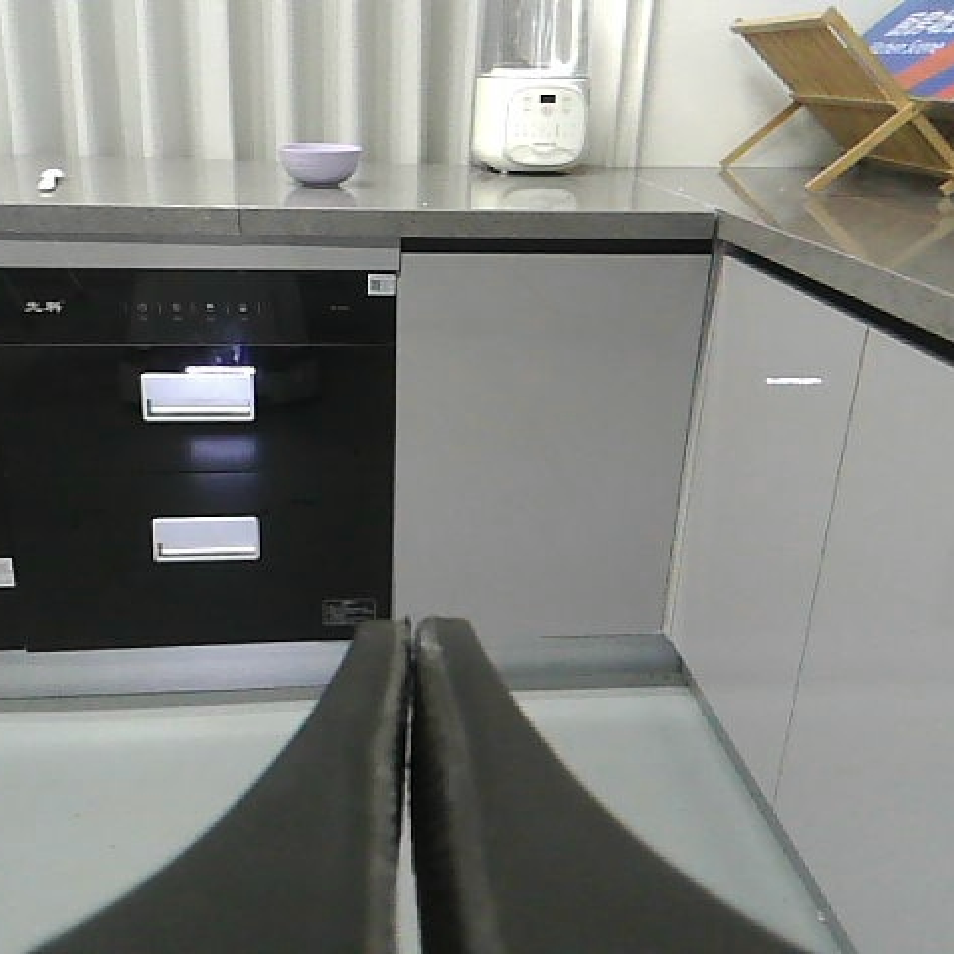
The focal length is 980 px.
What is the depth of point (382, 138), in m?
2.002
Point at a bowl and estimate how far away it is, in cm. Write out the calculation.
Location: (322, 161)
Endpoints: (283, 165), (358, 165)
Size in pixels = 358 - 283 = 75 px
Physical size ~ 11.9 cm
Distance from the camera = focal length * physical size / size in pixels = 980 * 11.9 / 75 = 155.5 cm
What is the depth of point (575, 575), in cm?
165.3
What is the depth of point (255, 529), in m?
1.568
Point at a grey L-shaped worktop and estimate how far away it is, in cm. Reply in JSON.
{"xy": [537, 199], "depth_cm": 150.8}
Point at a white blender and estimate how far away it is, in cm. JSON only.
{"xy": [527, 100], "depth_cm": 175.2}
